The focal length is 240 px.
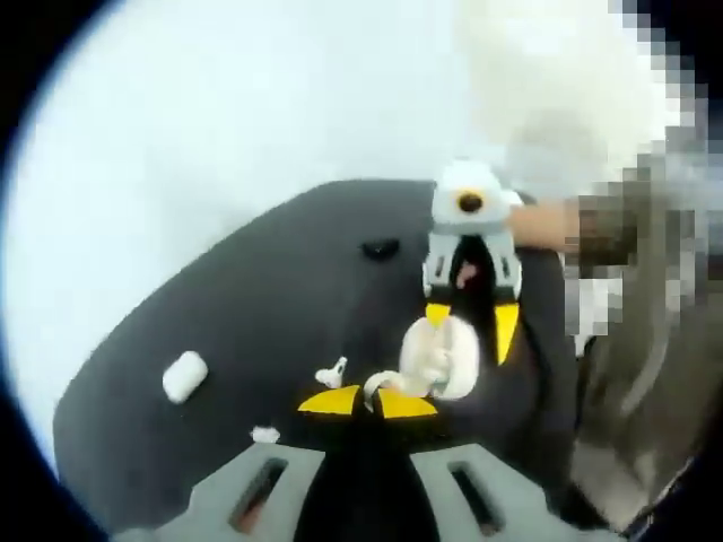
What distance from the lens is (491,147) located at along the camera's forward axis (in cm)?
53.0

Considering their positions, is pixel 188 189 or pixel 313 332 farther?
pixel 188 189

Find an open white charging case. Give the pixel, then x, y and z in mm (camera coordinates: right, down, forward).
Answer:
(441, 356), at (52, 57, 162)

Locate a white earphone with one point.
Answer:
[328,375]

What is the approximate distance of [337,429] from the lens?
0.071 metres

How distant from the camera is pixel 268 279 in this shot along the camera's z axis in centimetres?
33.2

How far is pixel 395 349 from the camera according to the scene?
0.208 meters

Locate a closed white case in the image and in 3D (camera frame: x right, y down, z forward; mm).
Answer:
[184, 376], at (-187, 100, 174)

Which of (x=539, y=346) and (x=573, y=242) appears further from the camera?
(x=573, y=242)

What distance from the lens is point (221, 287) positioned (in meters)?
0.334

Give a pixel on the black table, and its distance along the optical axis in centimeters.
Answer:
[260, 316], 26.5 centimeters

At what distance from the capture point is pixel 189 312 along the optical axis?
0.946ft

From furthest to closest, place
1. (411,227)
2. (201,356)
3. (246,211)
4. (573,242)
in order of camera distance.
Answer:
(246,211) > (411,227) > (573,242) > (201,356)

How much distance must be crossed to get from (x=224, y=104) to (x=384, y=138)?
0.487 metres

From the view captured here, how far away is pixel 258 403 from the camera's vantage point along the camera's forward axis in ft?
0.558

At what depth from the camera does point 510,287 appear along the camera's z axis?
0.611 feet

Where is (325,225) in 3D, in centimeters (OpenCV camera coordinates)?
(-8.6, -10.5, 46.8)

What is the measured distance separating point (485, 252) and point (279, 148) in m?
0.648

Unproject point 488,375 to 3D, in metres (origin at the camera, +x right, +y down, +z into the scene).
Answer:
(0.099, 0.081, 0.168)

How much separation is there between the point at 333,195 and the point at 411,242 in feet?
1.251

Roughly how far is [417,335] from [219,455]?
19.6cm
